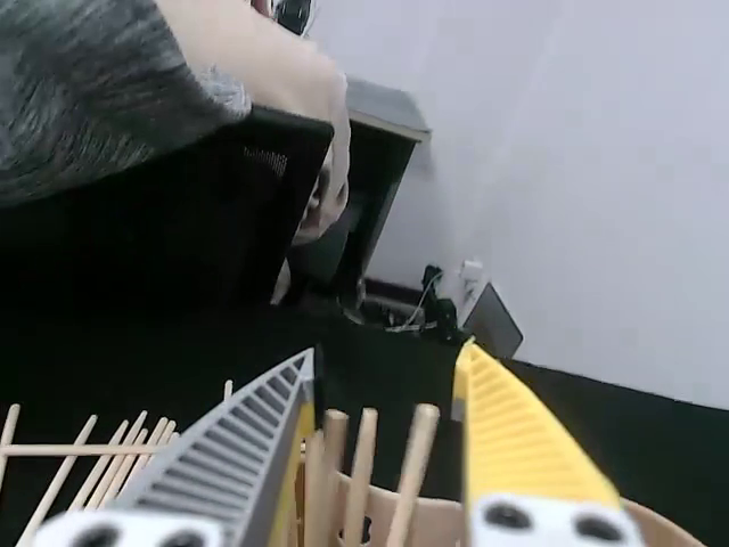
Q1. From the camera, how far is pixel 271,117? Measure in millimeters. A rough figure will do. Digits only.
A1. 389

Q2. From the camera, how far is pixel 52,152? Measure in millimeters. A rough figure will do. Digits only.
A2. 278

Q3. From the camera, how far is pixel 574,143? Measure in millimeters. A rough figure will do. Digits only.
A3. 1197

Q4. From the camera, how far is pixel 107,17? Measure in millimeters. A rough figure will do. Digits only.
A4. 239

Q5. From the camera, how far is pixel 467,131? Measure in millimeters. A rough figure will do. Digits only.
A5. 1455

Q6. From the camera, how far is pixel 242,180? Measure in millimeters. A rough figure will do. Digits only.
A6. 431

